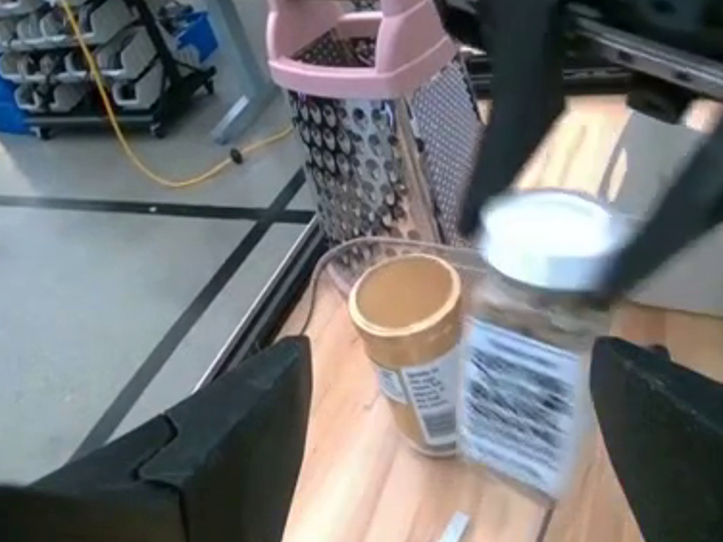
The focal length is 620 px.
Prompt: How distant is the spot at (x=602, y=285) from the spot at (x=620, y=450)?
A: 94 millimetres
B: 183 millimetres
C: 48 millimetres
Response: A

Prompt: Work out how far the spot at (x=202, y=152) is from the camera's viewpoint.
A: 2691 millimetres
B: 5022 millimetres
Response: A

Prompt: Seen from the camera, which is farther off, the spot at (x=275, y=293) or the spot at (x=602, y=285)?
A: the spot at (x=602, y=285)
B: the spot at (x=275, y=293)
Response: B

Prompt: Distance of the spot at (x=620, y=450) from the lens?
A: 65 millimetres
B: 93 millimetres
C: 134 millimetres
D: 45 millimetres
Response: B

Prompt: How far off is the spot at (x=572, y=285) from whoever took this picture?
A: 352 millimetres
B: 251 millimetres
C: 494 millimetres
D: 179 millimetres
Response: D

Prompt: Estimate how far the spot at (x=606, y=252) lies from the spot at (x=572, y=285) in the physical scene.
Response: 14 millimetres

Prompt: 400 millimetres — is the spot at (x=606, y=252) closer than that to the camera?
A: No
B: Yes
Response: B

